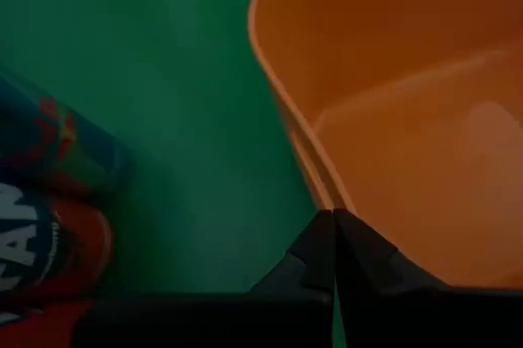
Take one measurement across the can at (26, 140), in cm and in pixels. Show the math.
True size ≈ 5.0 cm
Edges: (6, 174), (53, 98)
Size in the image = sqrt((53 - 6)^2 + (174 - 98)^2) = 89 px
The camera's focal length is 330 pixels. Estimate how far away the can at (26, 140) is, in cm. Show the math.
Depth = focal length * true size / size in the image = 330 * 5.0 / 89 = 18.5 cm
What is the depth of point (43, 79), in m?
0.267
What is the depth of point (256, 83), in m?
0.259
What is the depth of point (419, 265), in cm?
21.4
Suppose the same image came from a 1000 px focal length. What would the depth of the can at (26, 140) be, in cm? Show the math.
Depth = focal length * true size / size in the image = 1000 * 5.0 / 89 = 56.2 cm
